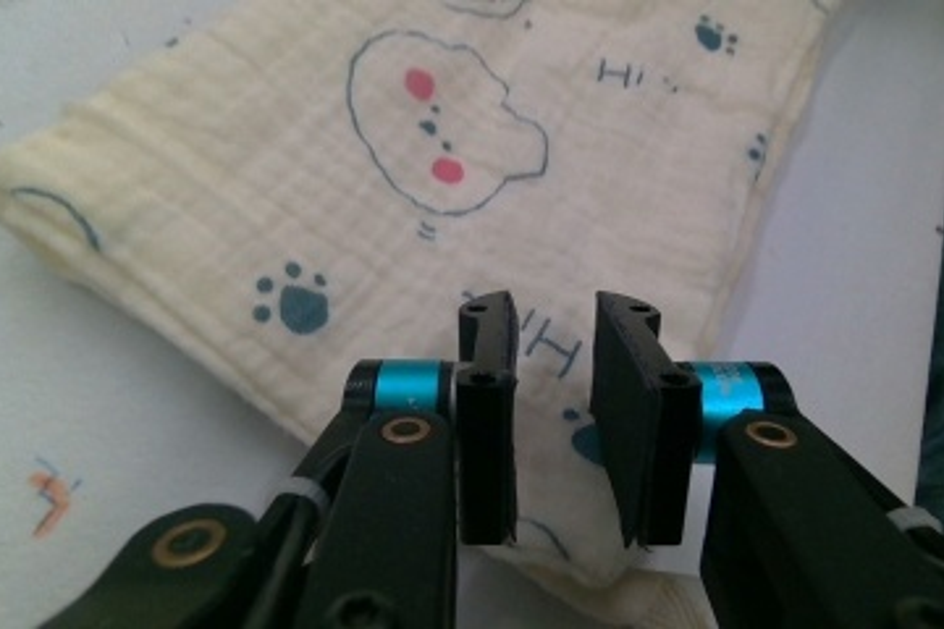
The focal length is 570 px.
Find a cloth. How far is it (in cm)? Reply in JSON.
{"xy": [368, 161], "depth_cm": 13.1}
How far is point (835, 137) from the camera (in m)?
0.183
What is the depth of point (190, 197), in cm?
9.7
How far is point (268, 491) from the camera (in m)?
0.104
